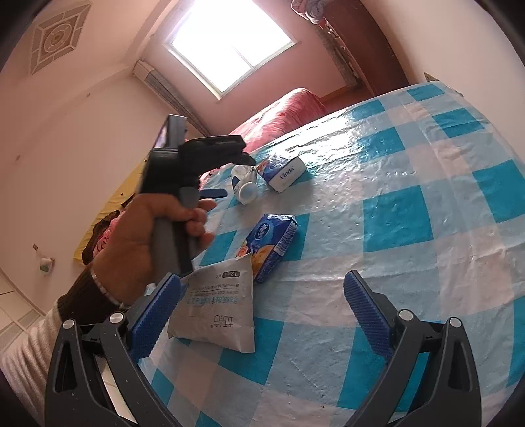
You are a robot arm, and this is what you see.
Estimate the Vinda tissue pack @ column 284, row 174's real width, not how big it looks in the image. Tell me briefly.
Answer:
About 5 centimeters, judging by the image.
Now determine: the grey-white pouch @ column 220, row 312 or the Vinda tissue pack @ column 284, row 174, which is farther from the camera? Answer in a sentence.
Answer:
My answer is the Vinda tissue pack.
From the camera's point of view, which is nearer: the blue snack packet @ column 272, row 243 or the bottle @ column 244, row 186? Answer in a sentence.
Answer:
The blue snack packet is the nearer one.
